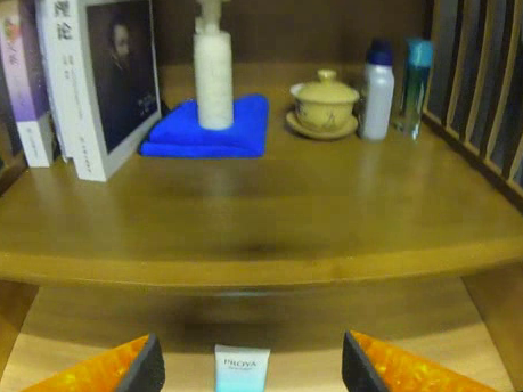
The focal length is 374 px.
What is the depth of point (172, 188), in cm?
34.9
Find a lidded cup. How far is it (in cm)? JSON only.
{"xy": [325, 104], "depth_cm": 40.1}
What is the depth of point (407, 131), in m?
0.455
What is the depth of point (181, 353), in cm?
30.7
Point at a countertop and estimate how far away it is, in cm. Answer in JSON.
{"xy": [251, 220], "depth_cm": 30.4}
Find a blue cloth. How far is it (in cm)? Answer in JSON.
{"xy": [204, 140], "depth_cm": 40.2}
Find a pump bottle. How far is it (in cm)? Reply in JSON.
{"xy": [213, 64], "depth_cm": 39.4}
